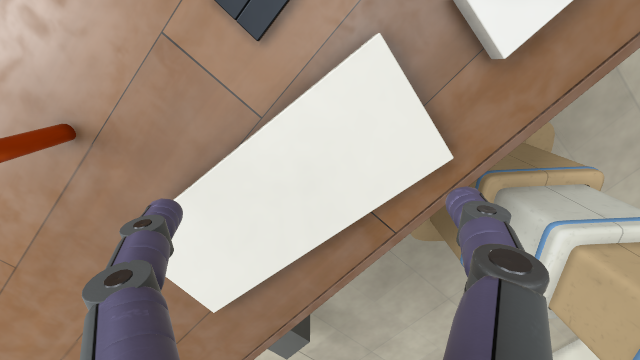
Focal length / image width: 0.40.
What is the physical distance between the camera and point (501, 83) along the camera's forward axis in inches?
12.93

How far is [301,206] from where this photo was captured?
0.37 metres

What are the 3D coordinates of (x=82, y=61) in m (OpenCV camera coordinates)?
(-0.273, -0.136, 0.307)

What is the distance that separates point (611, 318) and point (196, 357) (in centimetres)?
77.0

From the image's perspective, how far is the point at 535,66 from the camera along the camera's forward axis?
12.66 inches

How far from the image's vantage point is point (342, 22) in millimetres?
298

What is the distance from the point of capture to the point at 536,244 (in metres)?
0.60

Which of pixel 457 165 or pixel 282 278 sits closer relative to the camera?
pixel 457 165

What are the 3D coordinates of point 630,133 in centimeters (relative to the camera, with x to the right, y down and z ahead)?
(136.0, -20.4, 117.3)

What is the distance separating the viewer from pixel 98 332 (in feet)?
0.21

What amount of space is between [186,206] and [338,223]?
20.9 centimetres

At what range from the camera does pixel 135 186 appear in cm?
37.1

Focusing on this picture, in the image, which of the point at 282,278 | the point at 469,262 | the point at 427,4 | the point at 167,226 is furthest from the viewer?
the point at 282,278

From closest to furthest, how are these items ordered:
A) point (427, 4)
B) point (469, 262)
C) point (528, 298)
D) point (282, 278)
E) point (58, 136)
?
1. point (528, 298)
2. point (469, 262)
3. point (427, 4)
4. point (58, 136)
5. point (282, 278)

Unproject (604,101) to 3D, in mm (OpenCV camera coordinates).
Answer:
(1184, -327, 1115)

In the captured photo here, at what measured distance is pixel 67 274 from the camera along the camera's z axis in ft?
1.41

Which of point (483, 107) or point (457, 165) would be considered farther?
point (457, 165)

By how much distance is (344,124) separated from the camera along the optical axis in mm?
324

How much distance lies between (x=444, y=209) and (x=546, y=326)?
97.2cm

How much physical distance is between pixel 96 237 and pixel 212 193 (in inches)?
8.25

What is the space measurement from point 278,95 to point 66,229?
0.38m

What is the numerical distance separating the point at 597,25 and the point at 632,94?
127.3cm

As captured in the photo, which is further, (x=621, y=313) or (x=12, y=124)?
(x=621, y=313)
